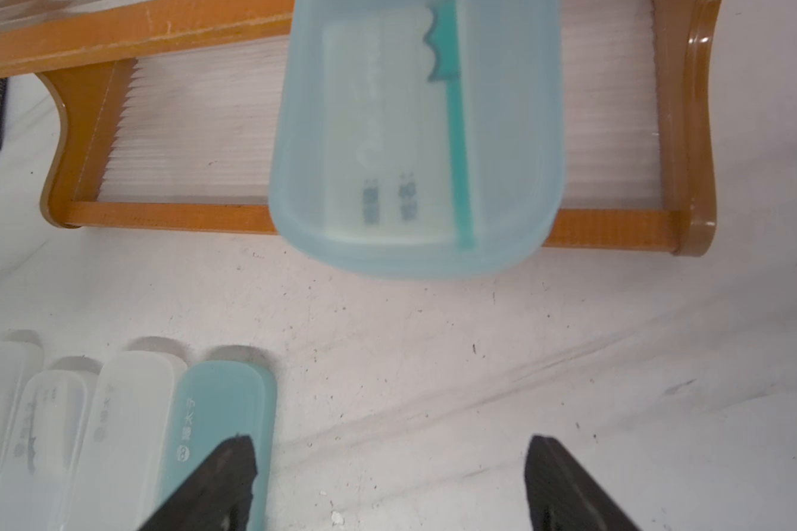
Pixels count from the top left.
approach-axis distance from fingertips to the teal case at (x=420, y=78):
47 millimetres.
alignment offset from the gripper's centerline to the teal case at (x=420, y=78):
Right by 6 millimetres, up by 75 millimetres.
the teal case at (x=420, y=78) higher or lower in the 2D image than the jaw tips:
Higher.
